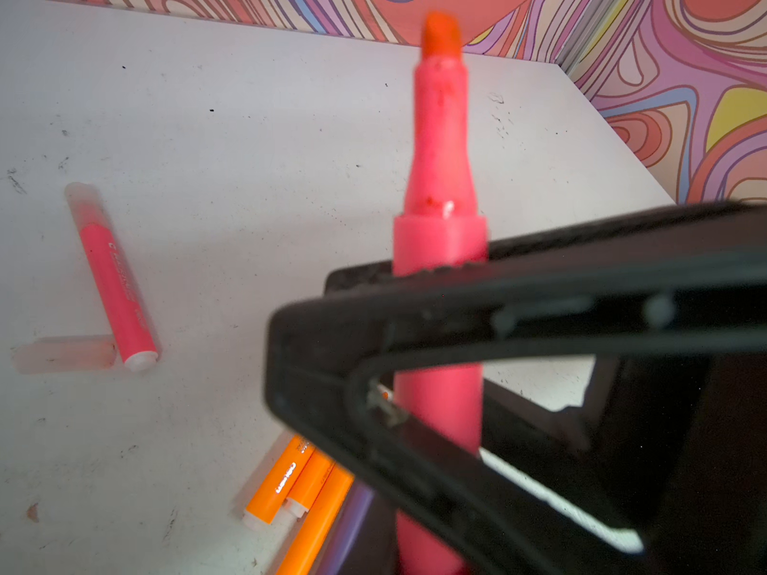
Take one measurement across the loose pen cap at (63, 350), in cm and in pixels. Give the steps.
Real span: about 2.0 cm
Edges: (63, 336), (65, 371)
Apparent span = sqrt((65 - 63)^2 + (371 - 336)^2) = 35 px
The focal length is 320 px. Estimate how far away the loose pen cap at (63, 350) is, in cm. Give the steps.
Distance from the camera = focal length * real span / apparent span = 320 * 2.0 / 35 = 18.3 cm
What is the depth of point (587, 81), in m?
0.72
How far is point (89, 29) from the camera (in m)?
0.30
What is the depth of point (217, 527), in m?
0.17
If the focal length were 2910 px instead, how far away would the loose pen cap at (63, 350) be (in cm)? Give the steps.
Distance from the camera = focal length * real span / apparent span = 2910 * 2.0 / 35 = 166.3 cm
